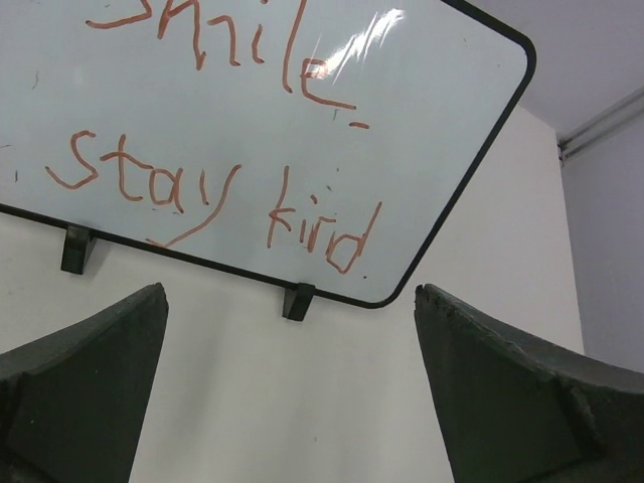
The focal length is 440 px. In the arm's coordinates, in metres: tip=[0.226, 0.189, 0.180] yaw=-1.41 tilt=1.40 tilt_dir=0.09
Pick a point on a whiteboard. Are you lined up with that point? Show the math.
Whiteboard: pixel (259, 135)
Where the gripper would land if it went straight down: (183, 380)
Offset right in the image ≈ 0.007 m
Offset up in the image ≈ 0.124 m
Image right, in the arm's axes = (cos(yaw), sin(yaw)) = (cos(-1.41), sin(-1.41)) = (0.160, -0.987)
Image up, in the arm's axes = (-sin(yaw), cos(yaw)) = (0.987, 0.160)
Move = offset right × image right + offset up × image up = 0.007 × (0.160, -0.987) + 0.124 × (0.987, 0.160) = (0.124, 0.013) m
Goal = tip + move = (0.226, 0.189) + (0.124, 0.013) = (0.350, 0.202) m
Distance to move = √(0.124² + 0.013²) = 0.125 m
Lined up (within 0.02 m)? 0.125 ≥ 0.02, so no
